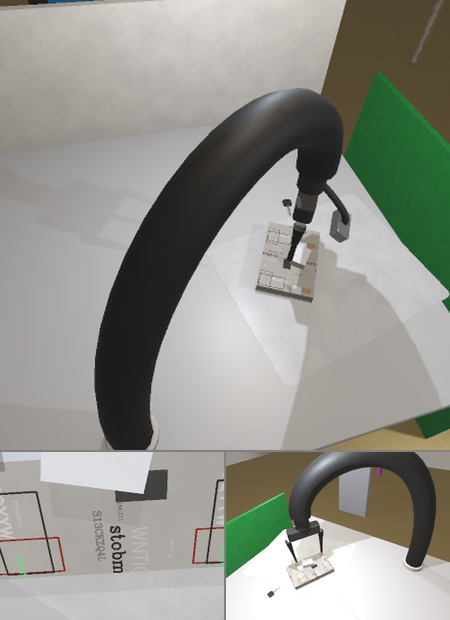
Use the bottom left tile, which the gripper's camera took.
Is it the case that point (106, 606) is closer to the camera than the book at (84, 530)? no
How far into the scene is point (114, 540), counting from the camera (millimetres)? Roughly 177 millimetres from the viewpoint.
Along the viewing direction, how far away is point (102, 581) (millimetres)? Roughly 228 millimetres.
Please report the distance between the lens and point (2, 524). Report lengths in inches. 6.7 inches, roughly.
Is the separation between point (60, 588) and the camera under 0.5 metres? yes
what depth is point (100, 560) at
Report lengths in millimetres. I'd estimate 186 millimetres.
